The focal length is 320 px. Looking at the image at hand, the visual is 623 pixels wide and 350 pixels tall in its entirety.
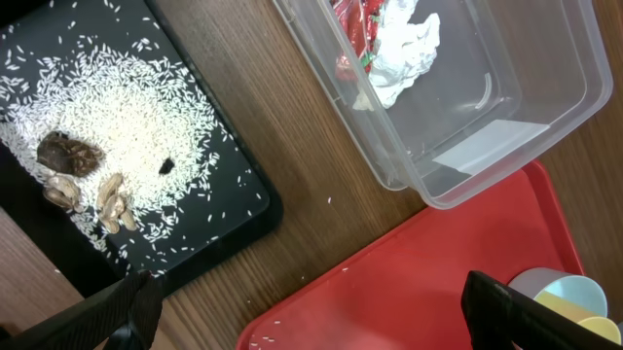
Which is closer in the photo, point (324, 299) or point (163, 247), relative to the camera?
point (163, 247)

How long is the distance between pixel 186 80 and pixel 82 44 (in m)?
0.089

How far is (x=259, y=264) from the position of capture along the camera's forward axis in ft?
1.089

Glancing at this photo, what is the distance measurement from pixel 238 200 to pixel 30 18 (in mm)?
231

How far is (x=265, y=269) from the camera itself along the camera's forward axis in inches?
13.16

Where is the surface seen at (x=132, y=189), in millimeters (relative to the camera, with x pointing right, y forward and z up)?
(-168, 295, -12)

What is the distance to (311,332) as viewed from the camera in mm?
355

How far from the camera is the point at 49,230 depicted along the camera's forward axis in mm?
285

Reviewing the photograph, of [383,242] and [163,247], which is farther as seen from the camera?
[383,242]

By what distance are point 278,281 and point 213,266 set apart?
71 mm

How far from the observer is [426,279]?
0.372 meters

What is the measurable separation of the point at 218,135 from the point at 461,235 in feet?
0.970

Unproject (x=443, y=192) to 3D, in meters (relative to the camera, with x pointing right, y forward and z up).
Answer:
(0.105, 0.252, -0.013)

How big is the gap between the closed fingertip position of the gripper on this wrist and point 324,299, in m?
0.278

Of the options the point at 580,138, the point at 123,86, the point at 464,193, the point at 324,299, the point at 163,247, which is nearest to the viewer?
the point at 464,193

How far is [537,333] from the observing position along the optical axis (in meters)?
0.064

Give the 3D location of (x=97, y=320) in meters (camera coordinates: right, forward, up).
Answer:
(-0.047, 0.069, -0.032)

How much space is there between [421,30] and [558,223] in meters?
0.291

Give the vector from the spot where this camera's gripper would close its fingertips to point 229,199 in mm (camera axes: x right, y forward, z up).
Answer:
(-81, 217, 10)

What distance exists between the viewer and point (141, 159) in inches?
11.50

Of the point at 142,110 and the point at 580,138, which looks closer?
the point at 142,110

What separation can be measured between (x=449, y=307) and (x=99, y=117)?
0.430 m

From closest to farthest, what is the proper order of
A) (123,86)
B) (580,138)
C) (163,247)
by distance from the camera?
(123,86) < (163,247) < (580,138)

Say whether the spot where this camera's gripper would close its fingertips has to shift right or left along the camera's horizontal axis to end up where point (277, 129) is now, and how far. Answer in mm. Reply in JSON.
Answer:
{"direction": "left", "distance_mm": 32}

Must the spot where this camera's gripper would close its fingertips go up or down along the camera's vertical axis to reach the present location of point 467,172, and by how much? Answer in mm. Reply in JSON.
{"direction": "up", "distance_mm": 37}

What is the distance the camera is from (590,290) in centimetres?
35.9

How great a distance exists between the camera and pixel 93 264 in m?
0.297
